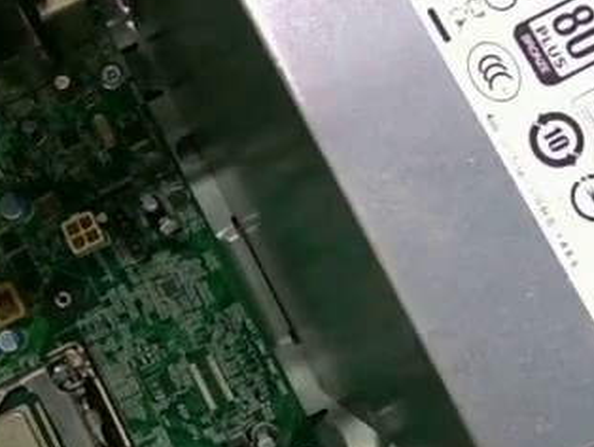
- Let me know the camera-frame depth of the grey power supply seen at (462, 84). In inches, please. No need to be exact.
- approx. 4 inches
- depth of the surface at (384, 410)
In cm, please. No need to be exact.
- approx. 14 centimetres
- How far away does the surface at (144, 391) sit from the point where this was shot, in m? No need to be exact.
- approx. 0.22 metres
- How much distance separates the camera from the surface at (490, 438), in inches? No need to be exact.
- approx. 4 inches
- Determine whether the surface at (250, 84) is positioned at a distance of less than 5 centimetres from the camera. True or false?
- false
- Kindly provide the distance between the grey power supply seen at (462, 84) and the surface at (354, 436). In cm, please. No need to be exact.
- approx. 17 centimetres
